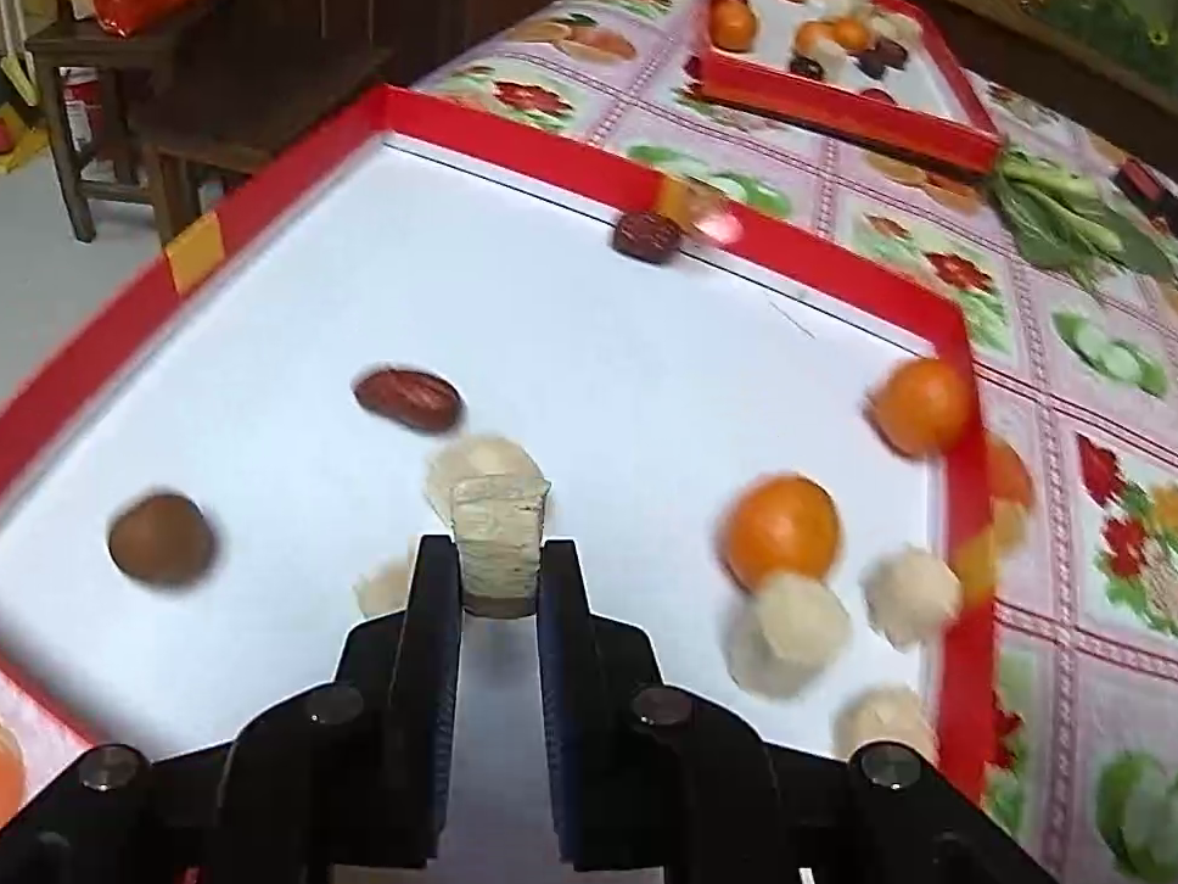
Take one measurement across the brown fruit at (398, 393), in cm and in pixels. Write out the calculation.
Actual size ≈ 3.0 cm
Endpoints: (358, 380), (461, 414)
Size in the image = √((461 − 358)² + (414 − 380)²) = 108 px
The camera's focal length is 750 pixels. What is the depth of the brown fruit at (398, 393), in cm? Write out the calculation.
Depth = focal length × actual size ÷ size in the image = 750 × 3.0 ÷ 108 = 20.8 cm
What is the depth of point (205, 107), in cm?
102.8
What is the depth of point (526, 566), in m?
0.120
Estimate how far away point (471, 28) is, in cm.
136.7
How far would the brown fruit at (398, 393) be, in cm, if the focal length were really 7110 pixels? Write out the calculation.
Depth = focal length × actual size ÷ size in the image = 7110 × 3.0 ÷ 108 = 197.5 cm
